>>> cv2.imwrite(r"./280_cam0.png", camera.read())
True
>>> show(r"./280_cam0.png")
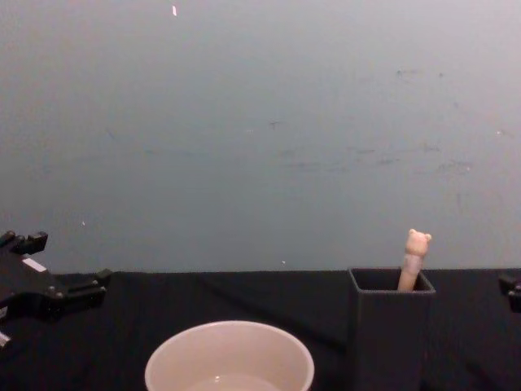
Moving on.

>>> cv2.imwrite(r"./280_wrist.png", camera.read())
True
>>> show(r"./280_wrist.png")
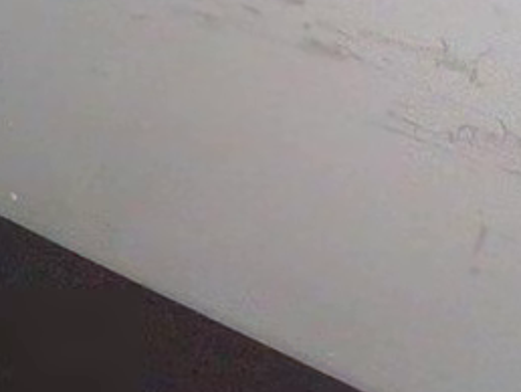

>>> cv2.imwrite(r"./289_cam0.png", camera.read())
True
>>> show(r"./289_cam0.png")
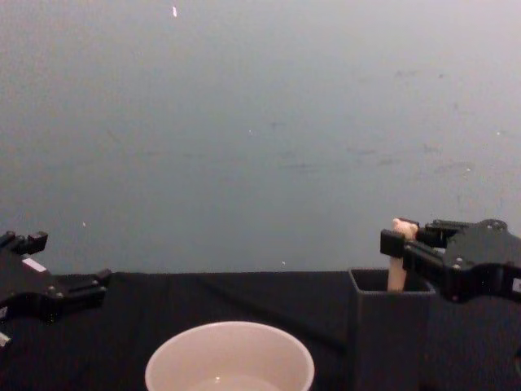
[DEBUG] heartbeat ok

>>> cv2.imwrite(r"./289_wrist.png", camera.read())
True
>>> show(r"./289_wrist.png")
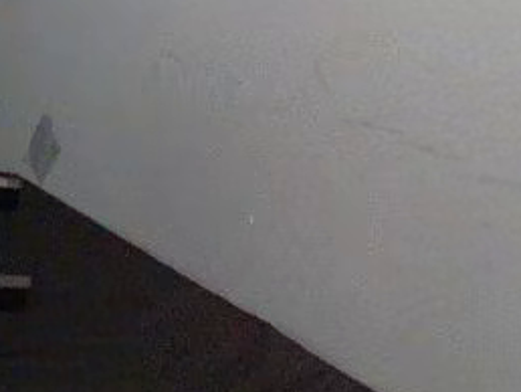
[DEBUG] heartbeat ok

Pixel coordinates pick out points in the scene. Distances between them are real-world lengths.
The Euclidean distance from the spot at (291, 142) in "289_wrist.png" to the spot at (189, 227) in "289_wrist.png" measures 152 millimeters.
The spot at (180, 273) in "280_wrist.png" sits 454 millimeters from the camera.
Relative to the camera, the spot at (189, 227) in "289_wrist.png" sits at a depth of 702 millimeters.
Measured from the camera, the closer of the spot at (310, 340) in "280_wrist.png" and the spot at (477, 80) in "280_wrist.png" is the spot at (477, 80) in "280_wrist.png".
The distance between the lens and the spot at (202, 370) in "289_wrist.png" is 547 millimeters.
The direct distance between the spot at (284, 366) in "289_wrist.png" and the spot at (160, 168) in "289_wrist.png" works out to 242 millimeters.
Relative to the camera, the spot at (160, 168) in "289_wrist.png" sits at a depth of 723 millimeters.
